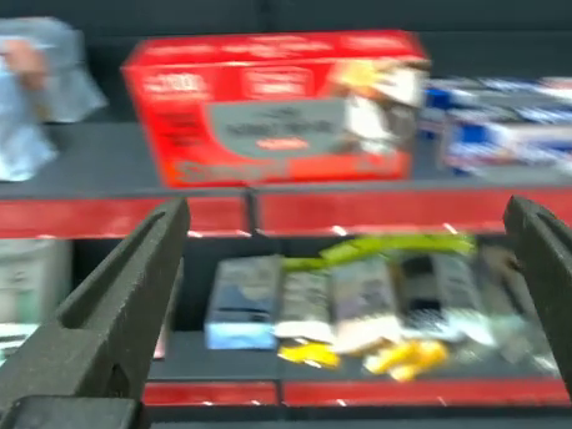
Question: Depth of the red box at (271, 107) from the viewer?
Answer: About 34.1 cm

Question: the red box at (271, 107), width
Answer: About 12.8 cm

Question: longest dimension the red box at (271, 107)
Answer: About 23.4 cm

